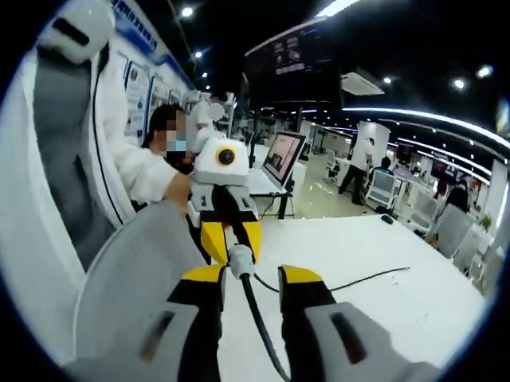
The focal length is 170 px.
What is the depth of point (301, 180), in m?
2.20
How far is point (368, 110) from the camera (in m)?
3.68
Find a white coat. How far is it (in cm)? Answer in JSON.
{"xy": [137, 169], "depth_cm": 27.7}
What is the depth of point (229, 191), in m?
0.23
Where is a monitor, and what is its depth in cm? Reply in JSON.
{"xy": [288, 146], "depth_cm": 72.4}
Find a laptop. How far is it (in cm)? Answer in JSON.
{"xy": [268, 181], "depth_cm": 77.4}
